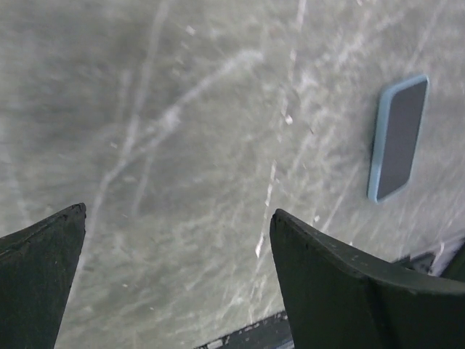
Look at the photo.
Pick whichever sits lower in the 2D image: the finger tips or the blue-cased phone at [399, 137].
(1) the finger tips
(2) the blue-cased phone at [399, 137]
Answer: (1) the finger tips
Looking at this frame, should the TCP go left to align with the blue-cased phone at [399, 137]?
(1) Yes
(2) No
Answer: (2) No
